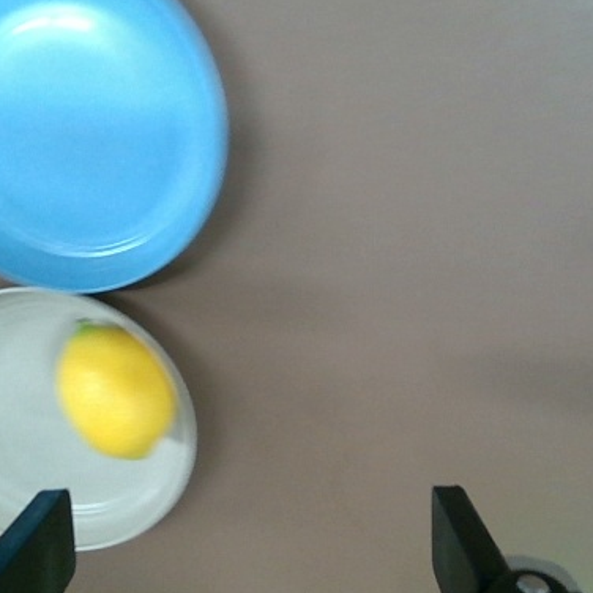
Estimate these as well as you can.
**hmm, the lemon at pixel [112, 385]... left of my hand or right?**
Left.

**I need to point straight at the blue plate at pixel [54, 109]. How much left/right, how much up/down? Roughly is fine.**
Left: 128 millimetres, up: 133 millimetres.

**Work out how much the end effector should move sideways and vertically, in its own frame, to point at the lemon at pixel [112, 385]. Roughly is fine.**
Left: 98 millimetres, down: 33 millimetres.

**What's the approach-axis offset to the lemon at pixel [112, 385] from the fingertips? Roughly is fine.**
About 208 millimetres.

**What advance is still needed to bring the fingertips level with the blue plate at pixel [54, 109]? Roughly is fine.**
About 211 millimetres.

